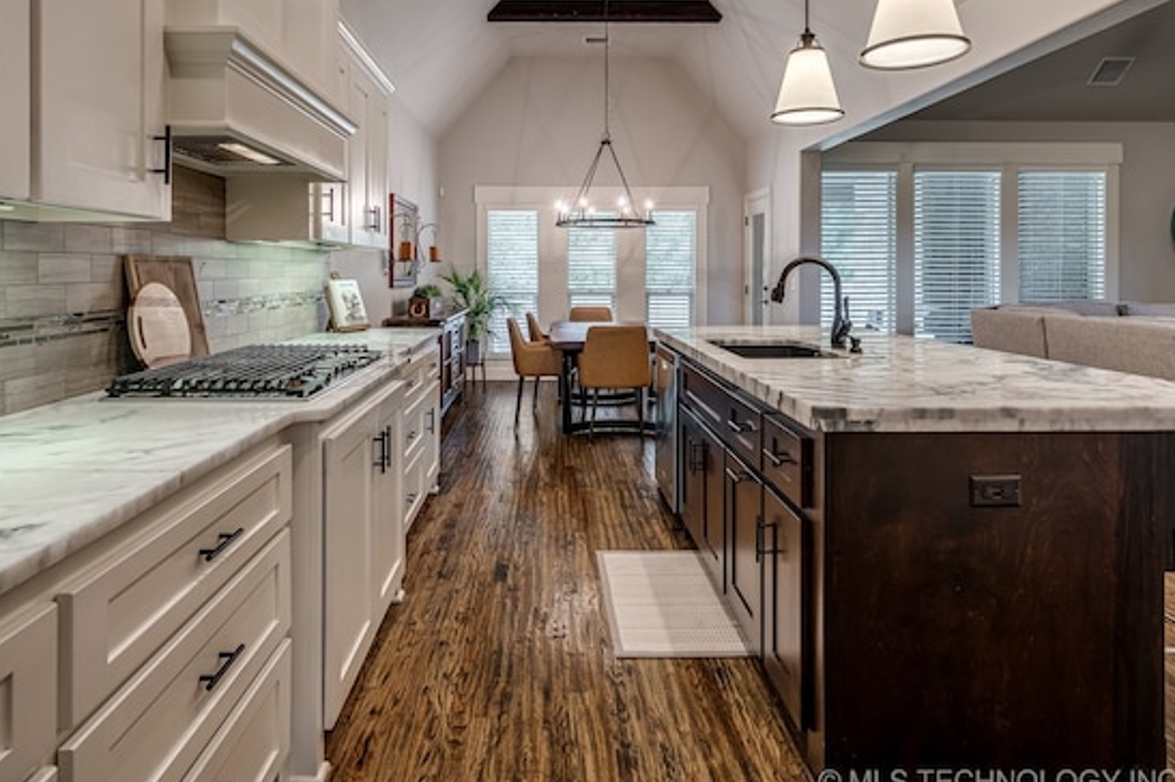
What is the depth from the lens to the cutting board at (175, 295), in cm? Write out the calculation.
Opposite edges: (165, 255), (165, 363)
True size across the view ~ 34.7 cm
Size in pixels = 363 - 255 = 108 px
Focal length ~ 680 px
Distance from the camera = focal length * true size / size in pixels = 680 * 34.7 / 108 = 218.5 cm
